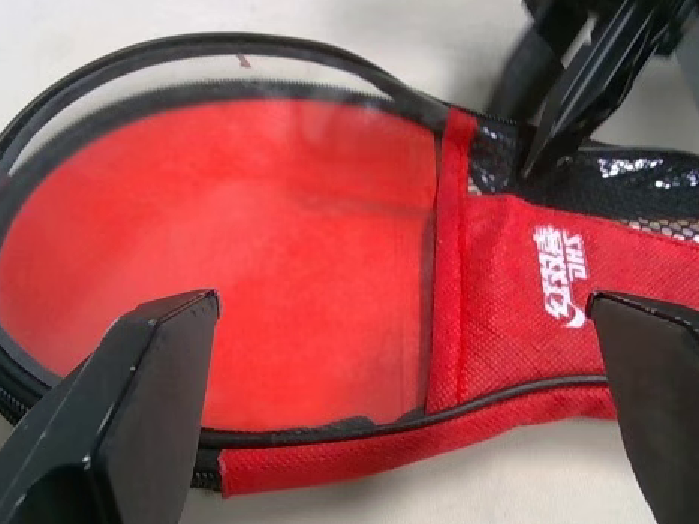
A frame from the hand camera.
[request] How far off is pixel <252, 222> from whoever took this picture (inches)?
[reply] 7.9
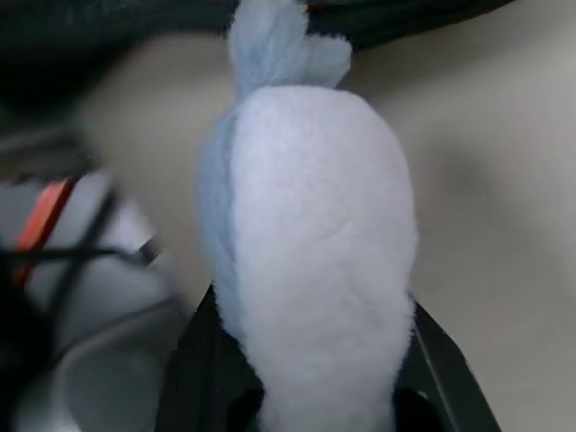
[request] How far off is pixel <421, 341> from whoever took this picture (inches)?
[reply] 2.6
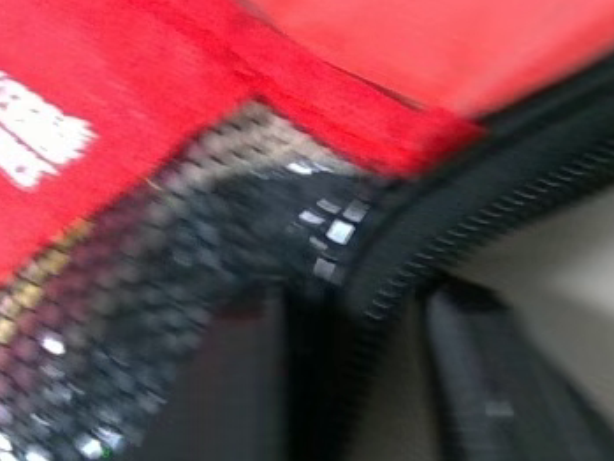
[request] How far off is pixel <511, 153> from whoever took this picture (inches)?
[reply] 3.4
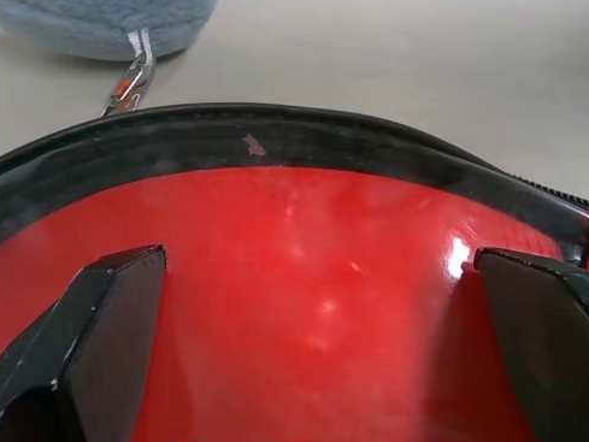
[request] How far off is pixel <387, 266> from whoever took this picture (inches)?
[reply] 4.3
